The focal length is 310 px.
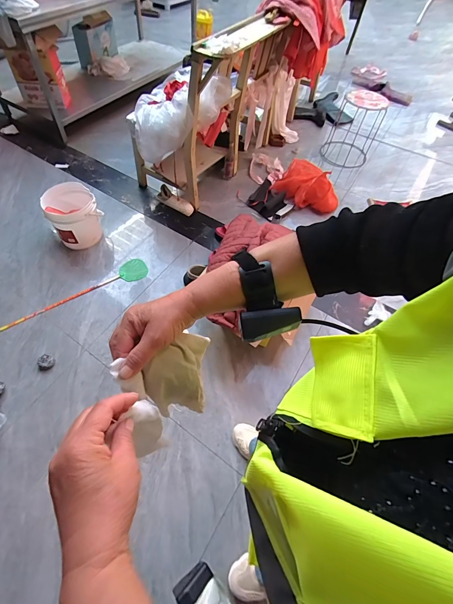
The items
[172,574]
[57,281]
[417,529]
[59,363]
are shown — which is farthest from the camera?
[57,281]

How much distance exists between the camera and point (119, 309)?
4.649ft

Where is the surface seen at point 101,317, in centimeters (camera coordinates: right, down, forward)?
(-58.5, 6.2, 138.3)

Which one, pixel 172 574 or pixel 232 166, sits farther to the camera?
pixel 232 166

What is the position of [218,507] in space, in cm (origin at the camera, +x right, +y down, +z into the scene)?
(-3.5, 67.0, 108.5)

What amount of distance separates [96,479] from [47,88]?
2472 mm

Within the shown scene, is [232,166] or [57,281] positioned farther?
[232,166]

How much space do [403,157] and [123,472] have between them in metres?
2.762

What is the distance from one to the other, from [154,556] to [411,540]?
3.644ft

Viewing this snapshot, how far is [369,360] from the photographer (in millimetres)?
232

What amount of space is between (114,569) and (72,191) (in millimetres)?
1621

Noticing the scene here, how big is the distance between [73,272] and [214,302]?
4.584 feet

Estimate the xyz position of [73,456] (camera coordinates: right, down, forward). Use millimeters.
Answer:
(-116, 115, 234)

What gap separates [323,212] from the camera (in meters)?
1.917

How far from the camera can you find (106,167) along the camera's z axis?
197.4cm

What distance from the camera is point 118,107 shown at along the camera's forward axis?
7.663 feet

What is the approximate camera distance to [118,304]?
1.432 m

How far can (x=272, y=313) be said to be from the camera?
35.0 centimetres

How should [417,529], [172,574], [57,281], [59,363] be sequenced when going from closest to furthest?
[417,529] < [172,574] < [59,363] < [57,281]

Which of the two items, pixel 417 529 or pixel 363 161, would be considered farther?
pixel 363 161

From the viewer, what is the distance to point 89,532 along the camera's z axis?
0.219 m

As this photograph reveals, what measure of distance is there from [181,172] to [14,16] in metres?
1.207

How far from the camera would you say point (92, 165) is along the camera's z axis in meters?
1.960
